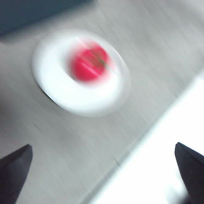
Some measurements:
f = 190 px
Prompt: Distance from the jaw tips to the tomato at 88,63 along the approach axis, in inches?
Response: 10.4 in.

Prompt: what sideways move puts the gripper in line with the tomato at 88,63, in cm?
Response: Left by 3.2 cm.

